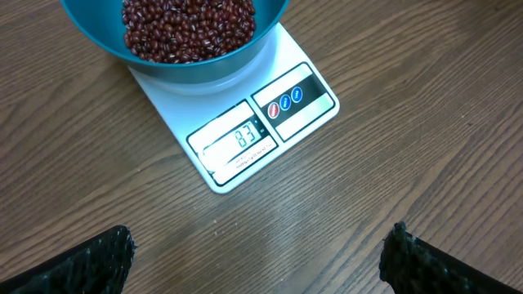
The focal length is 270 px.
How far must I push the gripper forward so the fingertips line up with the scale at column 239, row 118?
166 mm
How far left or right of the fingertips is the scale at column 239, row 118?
left: 22 mm
